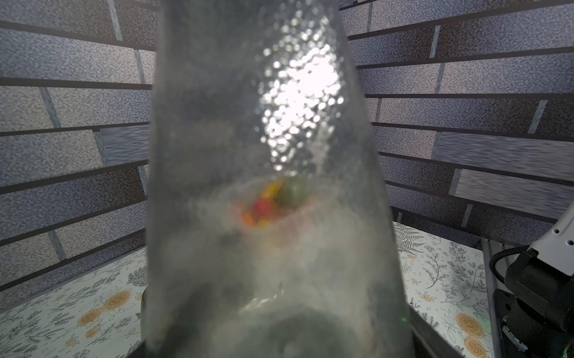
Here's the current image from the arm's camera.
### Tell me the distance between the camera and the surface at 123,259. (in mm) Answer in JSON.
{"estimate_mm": 494}

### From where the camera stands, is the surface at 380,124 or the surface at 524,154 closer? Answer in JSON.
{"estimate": "surface at 524,154"}

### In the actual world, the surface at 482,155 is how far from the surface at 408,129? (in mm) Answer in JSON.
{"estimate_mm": 195}

